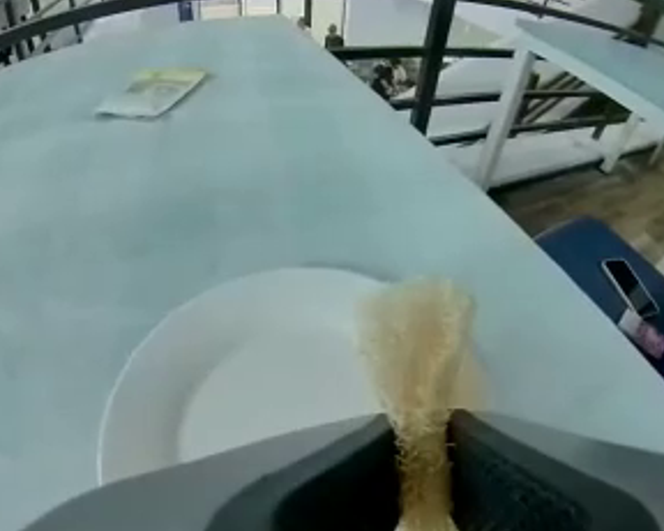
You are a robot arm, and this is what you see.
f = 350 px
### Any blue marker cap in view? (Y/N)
N.

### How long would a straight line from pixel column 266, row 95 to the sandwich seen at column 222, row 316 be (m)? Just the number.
Not visible.

